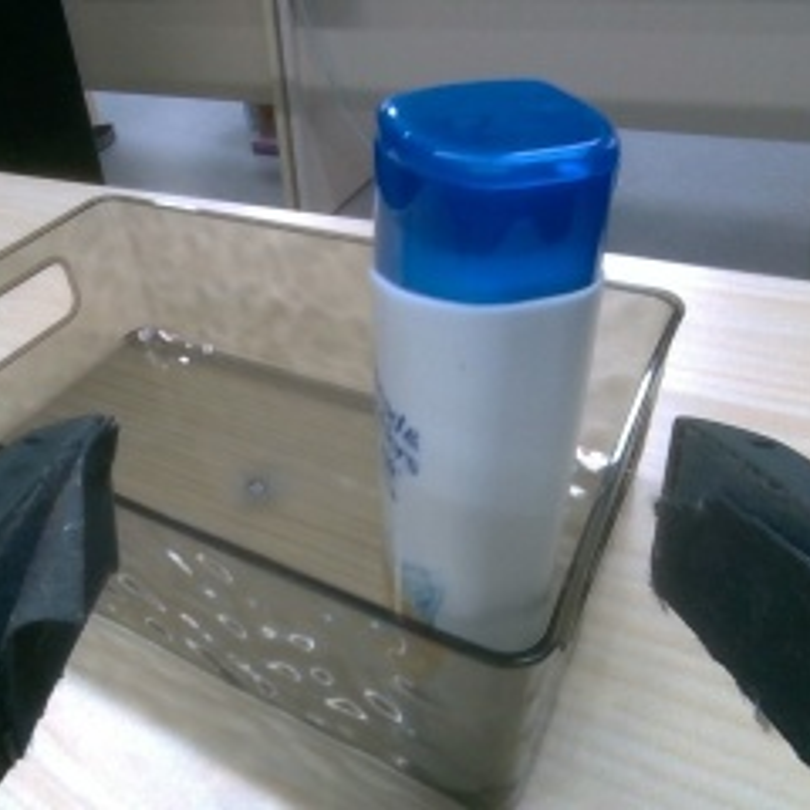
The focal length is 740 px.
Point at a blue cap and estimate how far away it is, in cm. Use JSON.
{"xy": [497, 150], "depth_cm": 9.9}
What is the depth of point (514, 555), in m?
0.14
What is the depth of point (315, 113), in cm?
168.4
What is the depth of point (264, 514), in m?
0.29
